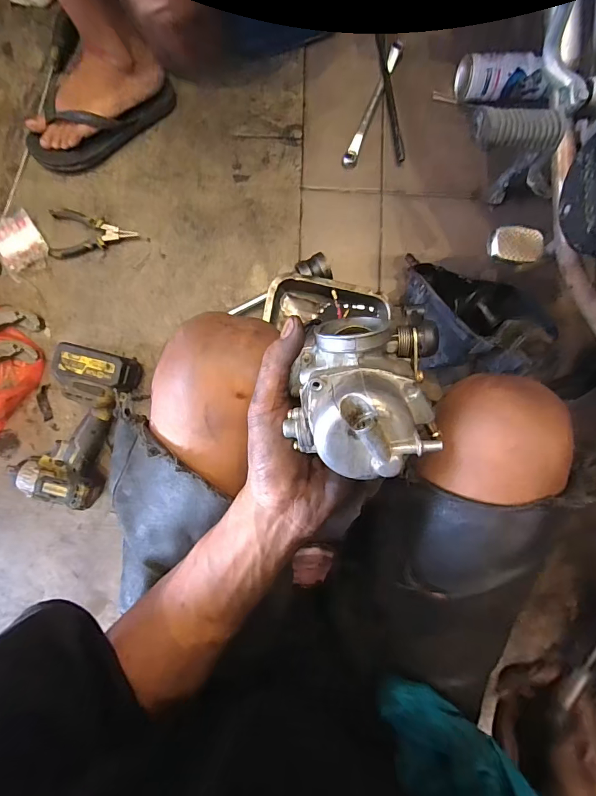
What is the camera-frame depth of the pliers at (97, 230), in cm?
69.5
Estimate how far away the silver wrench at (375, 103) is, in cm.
72.7
